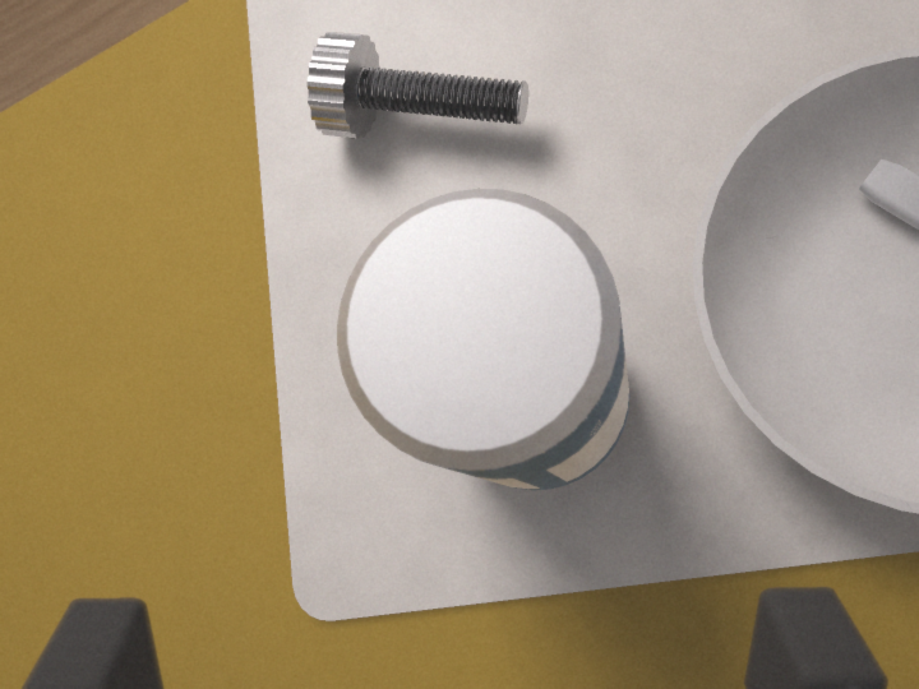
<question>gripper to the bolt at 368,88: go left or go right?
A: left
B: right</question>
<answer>A</answer>
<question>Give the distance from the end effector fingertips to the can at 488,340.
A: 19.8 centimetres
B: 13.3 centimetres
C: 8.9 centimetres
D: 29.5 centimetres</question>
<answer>C</answer>
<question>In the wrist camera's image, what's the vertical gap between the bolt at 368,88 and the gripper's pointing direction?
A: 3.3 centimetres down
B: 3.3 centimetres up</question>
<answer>B</answer>
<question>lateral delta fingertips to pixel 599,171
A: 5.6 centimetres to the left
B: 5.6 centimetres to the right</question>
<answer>B</answer>
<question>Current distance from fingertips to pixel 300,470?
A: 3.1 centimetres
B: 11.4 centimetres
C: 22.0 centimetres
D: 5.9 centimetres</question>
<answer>C</answer>
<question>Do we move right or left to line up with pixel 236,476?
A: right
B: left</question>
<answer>B</answer>
